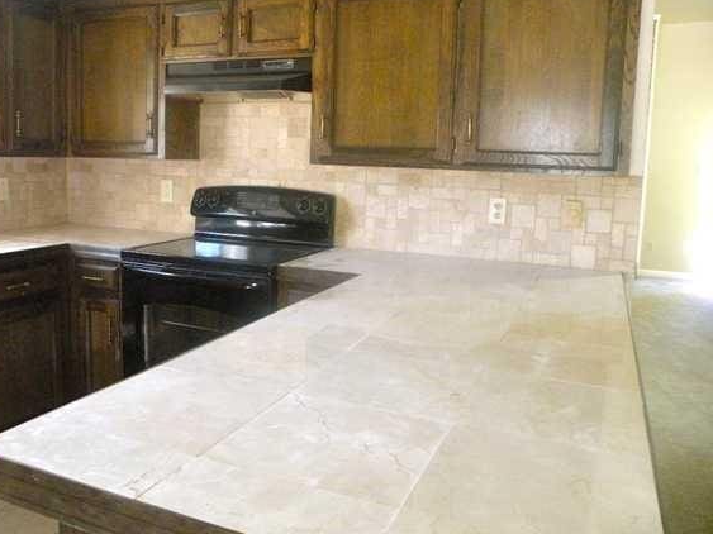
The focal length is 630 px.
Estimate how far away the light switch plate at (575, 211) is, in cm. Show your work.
Endpoints: (574, 198), (574, 228)
Actual size ≈ 12.4 cm
Apparent size = 228 − 198 = 30 px
Depth = focal length × actual size ÷ apparent size = 630 × 12.4 ÷ 30 = 260.4 cm
